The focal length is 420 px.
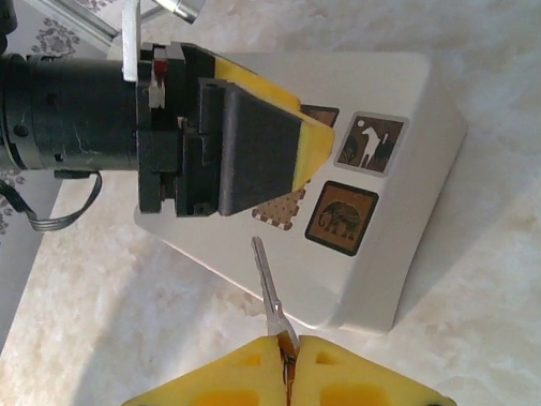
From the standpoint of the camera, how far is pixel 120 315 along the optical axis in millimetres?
507

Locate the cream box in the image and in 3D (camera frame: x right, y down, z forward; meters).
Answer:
(415, 144), at (0.085, -0.035, 0.245)

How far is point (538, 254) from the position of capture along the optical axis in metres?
0.252

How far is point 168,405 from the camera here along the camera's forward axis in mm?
65

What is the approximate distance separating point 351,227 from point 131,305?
349 millimetres

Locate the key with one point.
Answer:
[267, 281]

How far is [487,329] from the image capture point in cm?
25.6

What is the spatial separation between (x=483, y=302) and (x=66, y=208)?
0.645m

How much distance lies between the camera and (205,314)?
417mm

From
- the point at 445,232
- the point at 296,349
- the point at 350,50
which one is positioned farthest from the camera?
the point at 350,50

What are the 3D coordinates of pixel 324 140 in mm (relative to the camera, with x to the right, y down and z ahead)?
(27, -31, 208)

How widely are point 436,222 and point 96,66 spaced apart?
0.237 meters

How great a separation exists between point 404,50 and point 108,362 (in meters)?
0.459

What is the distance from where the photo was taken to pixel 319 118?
0.937 feet

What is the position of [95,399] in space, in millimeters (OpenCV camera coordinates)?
(-199, 224, 483)

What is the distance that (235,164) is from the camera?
188mm

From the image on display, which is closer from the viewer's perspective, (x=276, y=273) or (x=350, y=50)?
(x=276, y=273)

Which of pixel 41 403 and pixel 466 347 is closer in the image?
pixel 466 347

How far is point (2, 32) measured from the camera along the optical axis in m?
0.178
